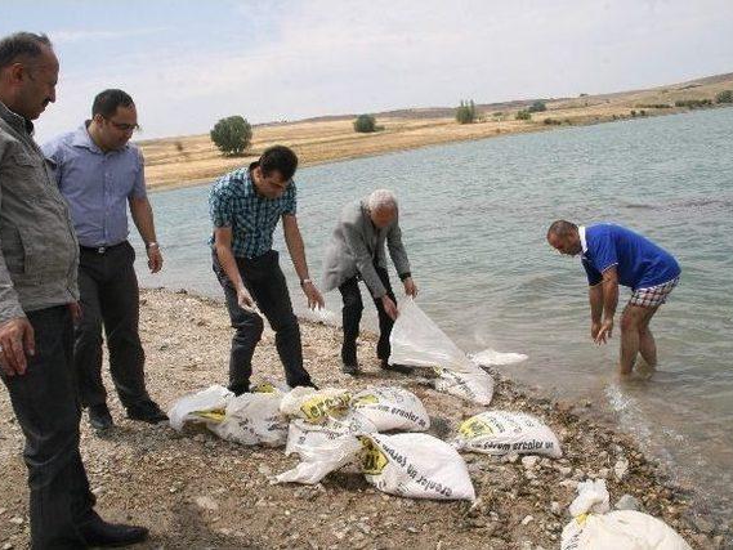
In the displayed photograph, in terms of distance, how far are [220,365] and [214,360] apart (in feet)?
0.68

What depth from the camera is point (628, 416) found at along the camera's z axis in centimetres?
511

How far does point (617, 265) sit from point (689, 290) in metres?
3.75

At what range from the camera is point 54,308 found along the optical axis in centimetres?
264

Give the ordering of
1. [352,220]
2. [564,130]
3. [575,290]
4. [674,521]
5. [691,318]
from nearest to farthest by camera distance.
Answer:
[674,521] → [352,220] → [691,318] → [575,290] → [564,130]

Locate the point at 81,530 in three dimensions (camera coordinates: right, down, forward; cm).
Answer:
(-130, 116, 301)

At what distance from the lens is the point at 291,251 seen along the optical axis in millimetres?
4948

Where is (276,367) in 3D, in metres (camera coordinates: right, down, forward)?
(-0.85, 0.87, 6.21)

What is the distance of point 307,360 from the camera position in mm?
6382

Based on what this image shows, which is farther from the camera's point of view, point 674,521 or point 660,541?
point 674,521

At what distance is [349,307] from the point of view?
5760mm

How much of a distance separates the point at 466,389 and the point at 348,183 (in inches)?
1182

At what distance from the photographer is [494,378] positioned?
5988 millimetres

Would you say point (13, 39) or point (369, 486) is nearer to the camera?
point (13, 39)

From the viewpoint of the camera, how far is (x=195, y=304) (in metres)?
9.68

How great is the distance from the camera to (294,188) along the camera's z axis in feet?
15.5

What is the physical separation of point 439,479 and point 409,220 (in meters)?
15.4

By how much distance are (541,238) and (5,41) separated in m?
12.2

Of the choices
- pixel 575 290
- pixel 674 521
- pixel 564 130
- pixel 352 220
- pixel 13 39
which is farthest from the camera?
pixel 564 130

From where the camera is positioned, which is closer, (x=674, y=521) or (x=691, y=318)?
(x=674, y=521)

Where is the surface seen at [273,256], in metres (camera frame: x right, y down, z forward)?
(-0.67, -0.13, 4.75)

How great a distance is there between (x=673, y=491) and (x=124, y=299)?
3.59 m

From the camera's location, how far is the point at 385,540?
321cm
